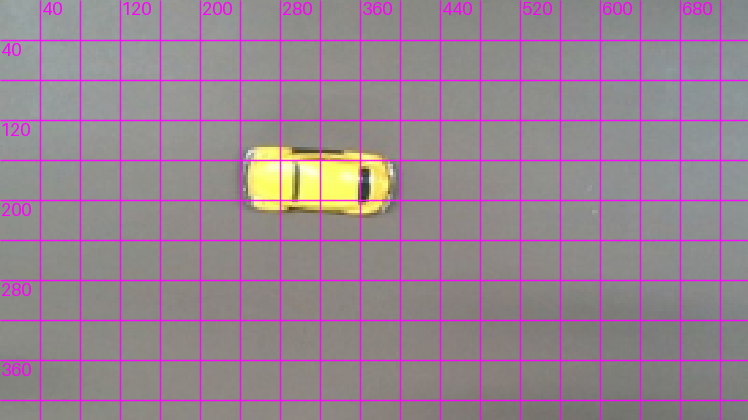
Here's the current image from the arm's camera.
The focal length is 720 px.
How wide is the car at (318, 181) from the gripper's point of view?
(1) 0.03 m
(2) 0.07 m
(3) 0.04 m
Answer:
(3) 0.04 m
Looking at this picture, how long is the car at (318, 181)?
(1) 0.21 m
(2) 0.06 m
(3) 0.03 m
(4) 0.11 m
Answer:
(4) 0.11 m
